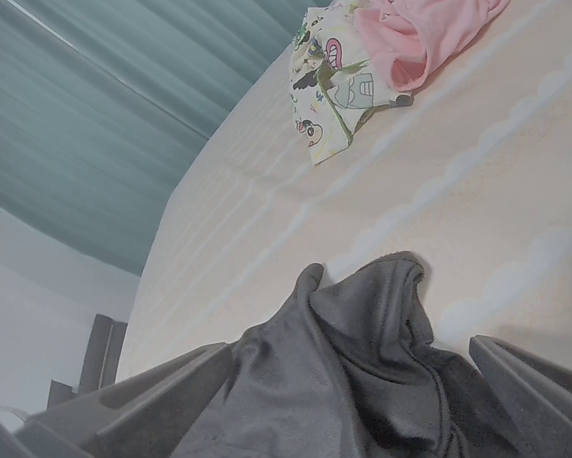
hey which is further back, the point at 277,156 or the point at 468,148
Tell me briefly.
the point at 277,156
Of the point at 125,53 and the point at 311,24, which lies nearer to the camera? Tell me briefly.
Closer: the point at 311,24
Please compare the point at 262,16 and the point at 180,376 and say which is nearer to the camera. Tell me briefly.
Should be the point at 180,376.
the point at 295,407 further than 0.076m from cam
yep
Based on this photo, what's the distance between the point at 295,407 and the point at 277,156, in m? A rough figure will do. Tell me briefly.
Close to 0.32m.
